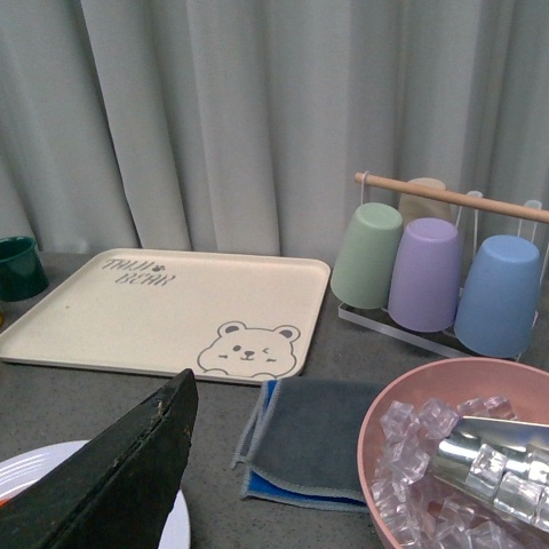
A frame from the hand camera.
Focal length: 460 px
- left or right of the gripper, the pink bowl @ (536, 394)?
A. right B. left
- A. right
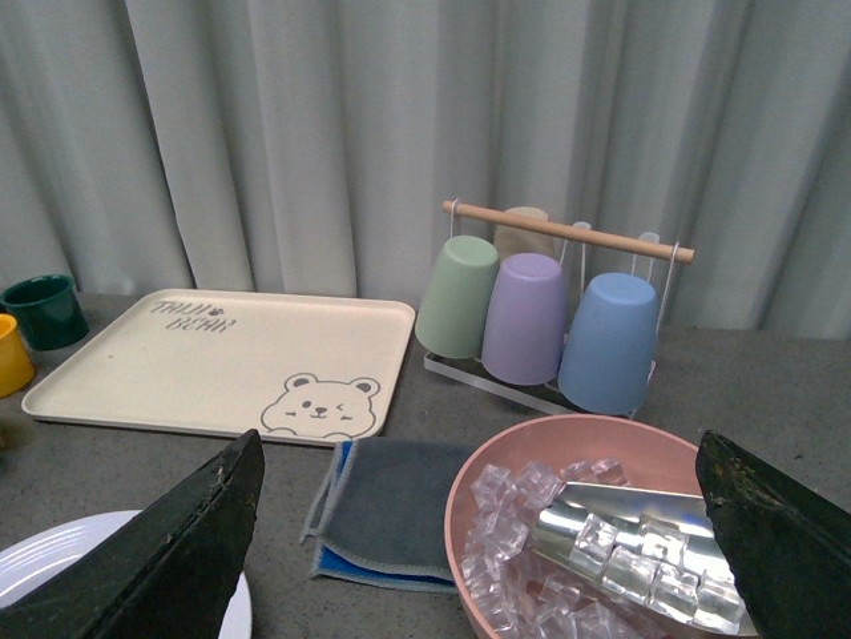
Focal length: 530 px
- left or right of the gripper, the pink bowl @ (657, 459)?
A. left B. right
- B. right
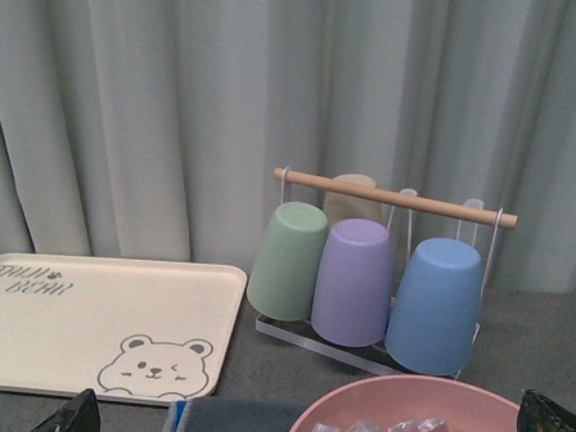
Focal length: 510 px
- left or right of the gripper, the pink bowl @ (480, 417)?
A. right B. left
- A. right
